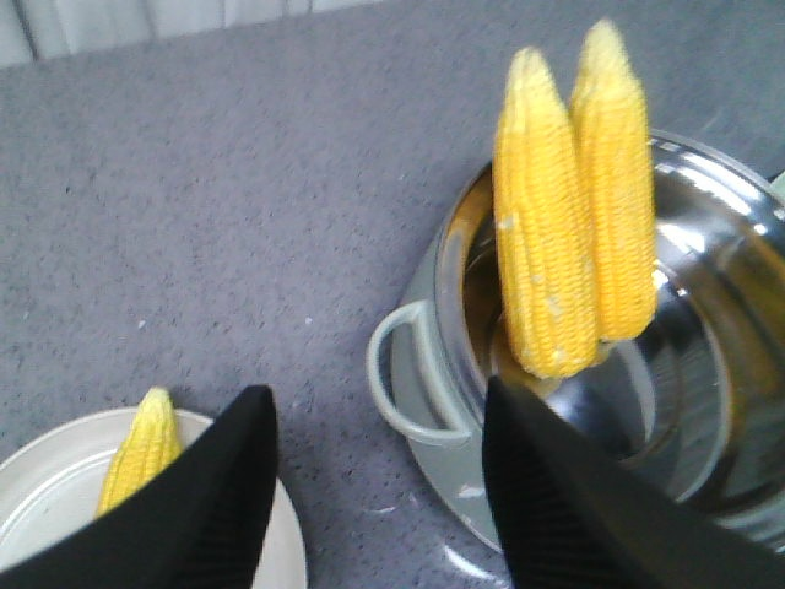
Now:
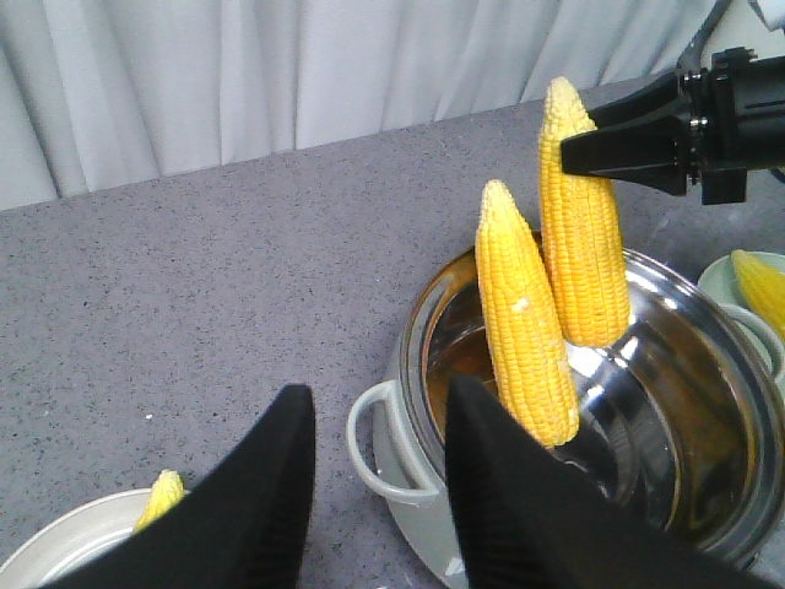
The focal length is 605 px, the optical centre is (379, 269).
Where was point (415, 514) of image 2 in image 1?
[438, 453]
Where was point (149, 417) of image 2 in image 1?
[141, 324]
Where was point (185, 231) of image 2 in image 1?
[181, 108]
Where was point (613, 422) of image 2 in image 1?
[659, 354]
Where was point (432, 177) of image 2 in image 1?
[470, 54]
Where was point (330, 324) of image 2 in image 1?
[345, 227]
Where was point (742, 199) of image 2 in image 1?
moved
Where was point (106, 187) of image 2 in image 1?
[90, 49]
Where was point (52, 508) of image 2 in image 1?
[35, 420]
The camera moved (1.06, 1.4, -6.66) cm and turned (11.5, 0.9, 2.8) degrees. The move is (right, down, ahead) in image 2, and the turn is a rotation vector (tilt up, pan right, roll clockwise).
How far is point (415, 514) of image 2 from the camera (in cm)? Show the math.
Same point in image 1: (438, 453)
Lens distortion: small
Without the rotation = (438, 453) rotated by (-11.5, -0.9, -2.8) degrees = (446, 593)
Disparity in y = 593 - 514 = 79 px
Pixels from centre = 593 - 269 = 324 px
Depth = (focal length * move down - pixels from centre * move ahead) / disparity = (605 * 1.4 - 324 * (-6.66)) / 79 = (847 - (-2157.84)) / 79 = 3004.84 / 79 = 38.0 cm
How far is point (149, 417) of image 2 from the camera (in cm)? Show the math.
Same point in image 1: (141, 324)
Lens distortion: small
Without the rotation = (141, 324) rotated by (-11.5, -0.9, -2.8) degrees = (126, 464)
Disparity in y = 464 - 417 = 47 px
Pixels from centre = 464 - 269 = 195 px
Depth = (focal length * move down - pixels from centre * move ahead) / disparity = (605 * 1.4 - 195 * (-6.66)) / 47 = (847 - (-1298.7)) / 47 = 2145.7 / 47 = 45.7 cm
